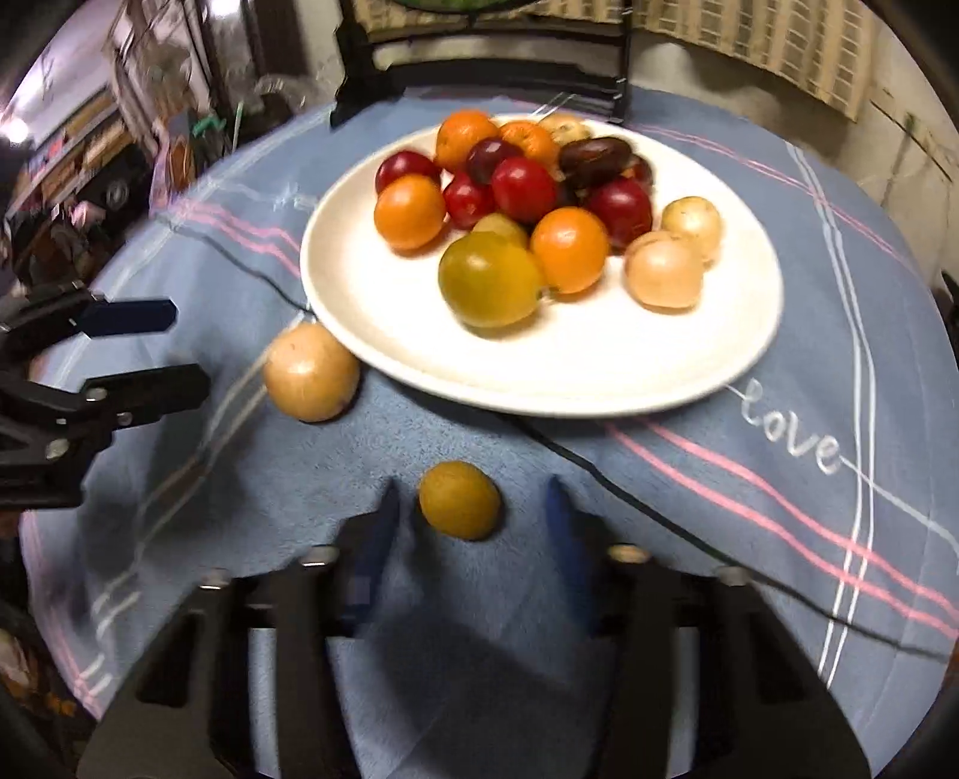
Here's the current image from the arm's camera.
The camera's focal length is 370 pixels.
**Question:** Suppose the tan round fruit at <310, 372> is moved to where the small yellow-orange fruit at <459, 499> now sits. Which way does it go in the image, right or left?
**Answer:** Right.

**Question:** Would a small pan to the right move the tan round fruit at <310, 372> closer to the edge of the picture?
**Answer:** Yes.

